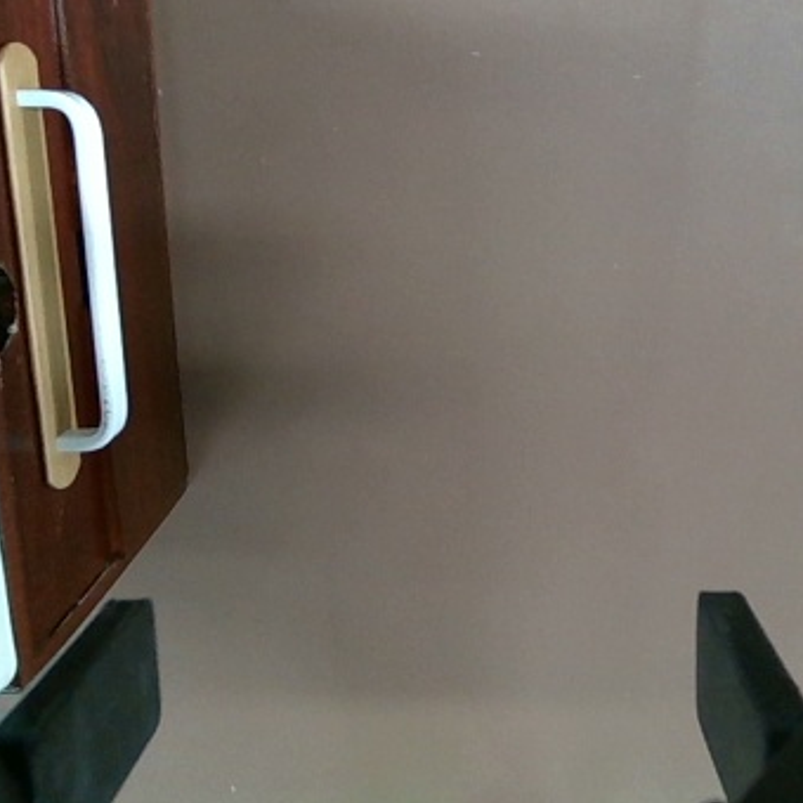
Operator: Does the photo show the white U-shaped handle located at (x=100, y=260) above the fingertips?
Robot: yes
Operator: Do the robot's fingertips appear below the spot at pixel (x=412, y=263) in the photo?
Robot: yes
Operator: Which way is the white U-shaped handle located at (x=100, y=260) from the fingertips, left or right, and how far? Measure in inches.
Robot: left: 6.5 in
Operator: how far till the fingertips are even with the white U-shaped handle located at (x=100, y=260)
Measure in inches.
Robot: ~10.3 in
